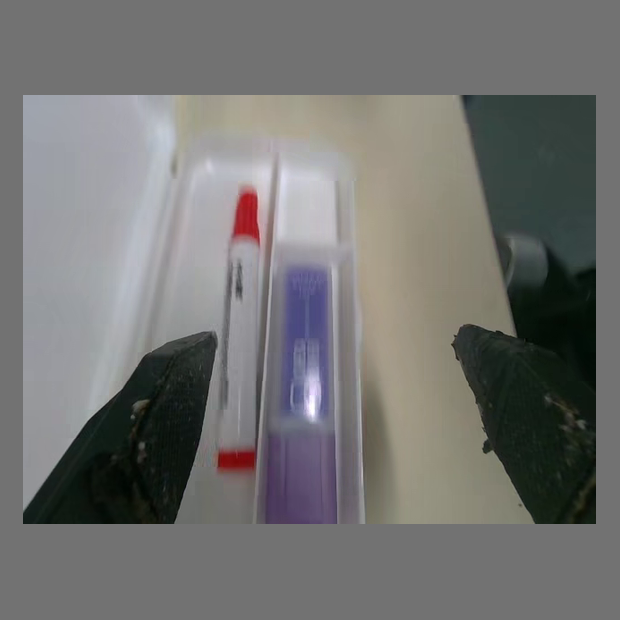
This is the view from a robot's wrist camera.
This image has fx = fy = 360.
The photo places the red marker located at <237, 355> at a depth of 152mm.
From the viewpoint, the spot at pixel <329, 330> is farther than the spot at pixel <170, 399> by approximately 84mm.
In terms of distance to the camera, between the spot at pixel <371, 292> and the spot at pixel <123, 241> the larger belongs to the spot at pixel <371, 292>.
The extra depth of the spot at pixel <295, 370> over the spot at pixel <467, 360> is 45mm.
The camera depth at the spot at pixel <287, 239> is 179mm.
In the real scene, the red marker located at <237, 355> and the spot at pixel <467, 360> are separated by 92mm, point to point.
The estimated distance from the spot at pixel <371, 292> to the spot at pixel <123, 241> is 115mm.
